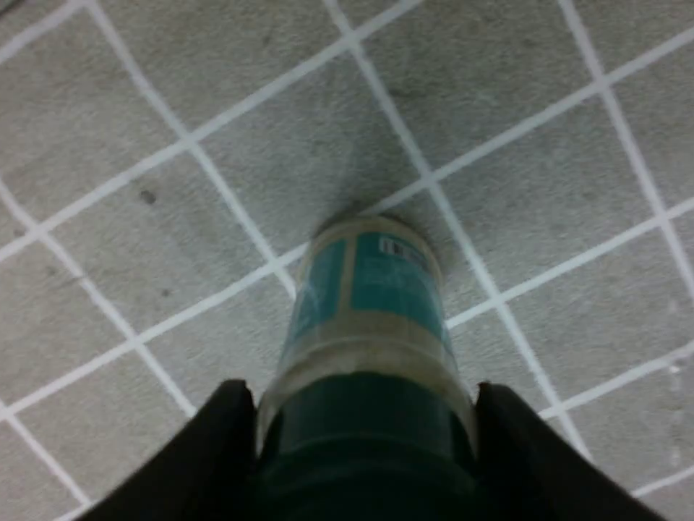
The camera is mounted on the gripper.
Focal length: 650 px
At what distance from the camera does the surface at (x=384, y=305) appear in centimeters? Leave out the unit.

11.3

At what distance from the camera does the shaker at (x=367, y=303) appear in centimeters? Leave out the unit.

11.3

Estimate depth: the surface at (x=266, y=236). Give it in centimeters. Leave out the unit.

17.4

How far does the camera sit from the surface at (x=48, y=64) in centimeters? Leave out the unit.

16.0

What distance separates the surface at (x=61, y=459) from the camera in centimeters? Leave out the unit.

19.9

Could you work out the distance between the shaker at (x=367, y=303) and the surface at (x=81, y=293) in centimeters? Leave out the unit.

10.1

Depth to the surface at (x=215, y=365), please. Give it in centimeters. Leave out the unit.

18.7

